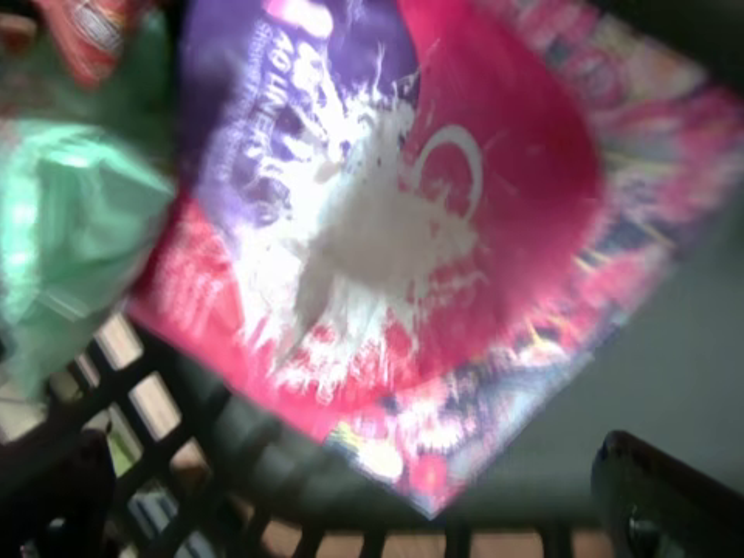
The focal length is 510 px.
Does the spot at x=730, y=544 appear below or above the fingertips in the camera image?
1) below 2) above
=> 1)
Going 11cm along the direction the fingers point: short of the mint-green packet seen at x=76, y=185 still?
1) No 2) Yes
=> 1)
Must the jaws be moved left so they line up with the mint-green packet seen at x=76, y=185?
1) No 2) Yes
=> 2)
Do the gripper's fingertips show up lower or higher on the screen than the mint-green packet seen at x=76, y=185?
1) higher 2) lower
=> 2)
